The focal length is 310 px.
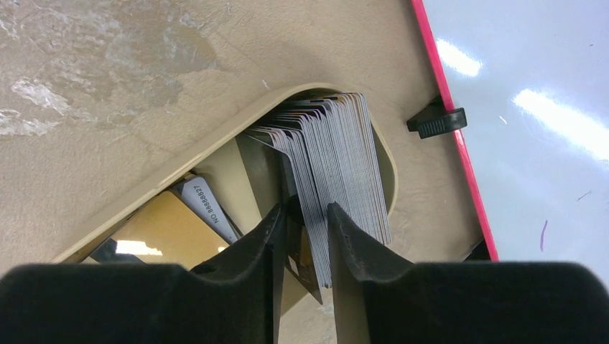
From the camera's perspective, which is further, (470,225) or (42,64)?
(470,225)

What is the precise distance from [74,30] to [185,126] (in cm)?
6.4

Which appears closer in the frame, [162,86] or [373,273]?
[373,273]

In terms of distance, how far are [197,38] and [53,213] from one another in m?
0.116

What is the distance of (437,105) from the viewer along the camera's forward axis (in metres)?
0.226

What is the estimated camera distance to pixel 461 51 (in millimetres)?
200

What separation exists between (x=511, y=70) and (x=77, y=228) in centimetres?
27.3

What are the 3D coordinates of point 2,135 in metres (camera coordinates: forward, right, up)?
(0.141, -0.141, 0.019)

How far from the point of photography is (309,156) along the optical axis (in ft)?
0.458

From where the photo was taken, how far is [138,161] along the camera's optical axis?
166 mm

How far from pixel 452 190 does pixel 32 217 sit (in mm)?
287

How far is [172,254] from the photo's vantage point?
168mm

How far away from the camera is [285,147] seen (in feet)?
0.442

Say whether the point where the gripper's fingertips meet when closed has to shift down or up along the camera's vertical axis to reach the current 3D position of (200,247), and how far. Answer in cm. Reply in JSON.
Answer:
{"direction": "down", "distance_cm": 2.4}

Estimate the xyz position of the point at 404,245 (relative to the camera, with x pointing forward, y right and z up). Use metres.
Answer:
(0.262, 0.079, -0.057)

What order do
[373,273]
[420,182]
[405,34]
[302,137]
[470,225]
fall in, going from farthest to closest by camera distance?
[470,225] → [420,182] → [405,34] → [302,137] → [373,273]

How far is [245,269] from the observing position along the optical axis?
0.073m

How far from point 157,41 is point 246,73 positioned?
47 mm

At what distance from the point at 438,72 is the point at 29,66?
0.224 metres

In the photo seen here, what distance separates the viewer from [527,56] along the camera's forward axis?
7.67 inches

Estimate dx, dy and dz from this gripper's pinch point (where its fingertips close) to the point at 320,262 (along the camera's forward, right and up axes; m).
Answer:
(0.002, 0.007, -0.026)

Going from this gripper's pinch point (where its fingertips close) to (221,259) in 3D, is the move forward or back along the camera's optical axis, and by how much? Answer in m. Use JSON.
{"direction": "back", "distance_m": 0.067}

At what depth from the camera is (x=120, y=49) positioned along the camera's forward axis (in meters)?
0.152

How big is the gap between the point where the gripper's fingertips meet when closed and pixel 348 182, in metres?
0.024

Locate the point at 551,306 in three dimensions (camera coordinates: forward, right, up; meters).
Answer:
(0.032, 0.025, -0.013)

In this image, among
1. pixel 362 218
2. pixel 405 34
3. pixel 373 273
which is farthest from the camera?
pixel 405 34

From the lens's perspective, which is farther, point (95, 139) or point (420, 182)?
point (420, 182)
